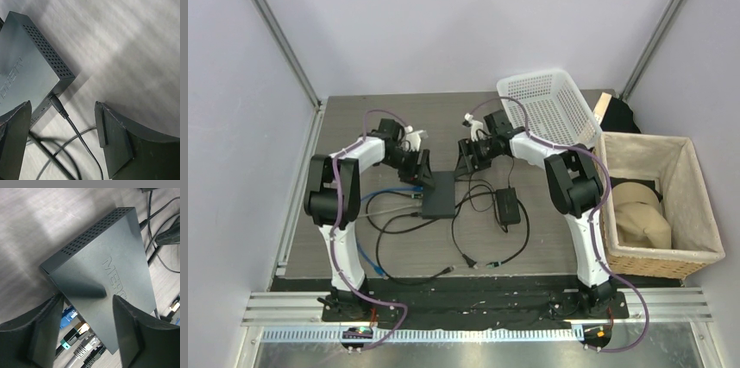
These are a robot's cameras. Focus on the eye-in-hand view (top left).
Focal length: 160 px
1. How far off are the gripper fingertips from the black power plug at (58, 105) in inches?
0.5 in
